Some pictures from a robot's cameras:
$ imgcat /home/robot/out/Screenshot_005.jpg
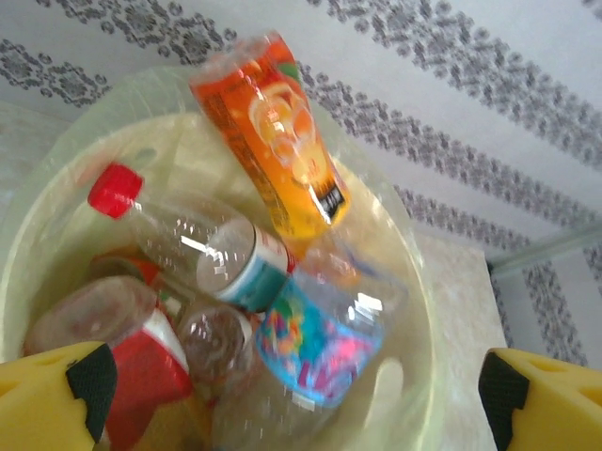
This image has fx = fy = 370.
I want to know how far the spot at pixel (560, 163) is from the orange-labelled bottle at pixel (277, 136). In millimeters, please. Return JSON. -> {"answer_mm": 575}
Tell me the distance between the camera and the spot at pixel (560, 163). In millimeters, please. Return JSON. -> {"answer_mm": 589}
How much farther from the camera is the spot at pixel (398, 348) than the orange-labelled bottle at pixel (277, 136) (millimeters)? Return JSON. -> {"answer_mm": 62}
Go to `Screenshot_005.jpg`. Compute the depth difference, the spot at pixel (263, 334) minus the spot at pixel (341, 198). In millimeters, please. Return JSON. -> {"answer_mm": -36}
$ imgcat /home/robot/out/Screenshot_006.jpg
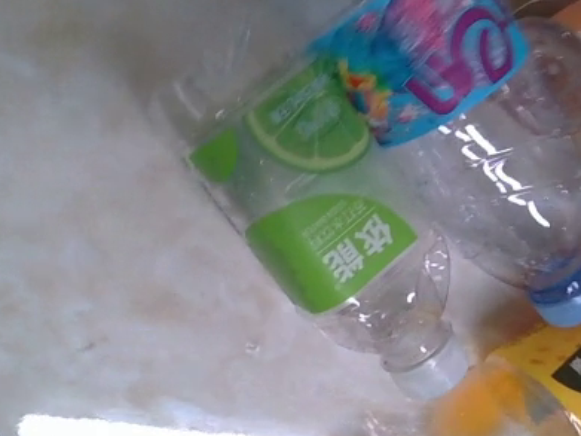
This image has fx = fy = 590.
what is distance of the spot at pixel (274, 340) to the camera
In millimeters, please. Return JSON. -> {"answer_mm": 253}
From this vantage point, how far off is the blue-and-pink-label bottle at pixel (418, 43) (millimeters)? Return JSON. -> {"answer_mm": 191}
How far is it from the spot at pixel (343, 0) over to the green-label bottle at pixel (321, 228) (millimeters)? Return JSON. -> {"answer_mm": 75}
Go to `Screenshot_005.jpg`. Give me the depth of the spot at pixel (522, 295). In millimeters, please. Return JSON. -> {"answer_mm": 853}
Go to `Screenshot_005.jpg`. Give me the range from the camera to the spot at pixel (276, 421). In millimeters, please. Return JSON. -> {"answer_mm": 231}
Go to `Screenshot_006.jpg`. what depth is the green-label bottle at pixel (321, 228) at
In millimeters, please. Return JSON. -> {"answer_mm": 196}
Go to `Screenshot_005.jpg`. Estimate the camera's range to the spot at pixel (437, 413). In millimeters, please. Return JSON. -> {"answer_mm": 241}
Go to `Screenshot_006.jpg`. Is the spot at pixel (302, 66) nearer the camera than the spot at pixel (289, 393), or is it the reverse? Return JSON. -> {"answer": "spot at pixel (302, 66)"}
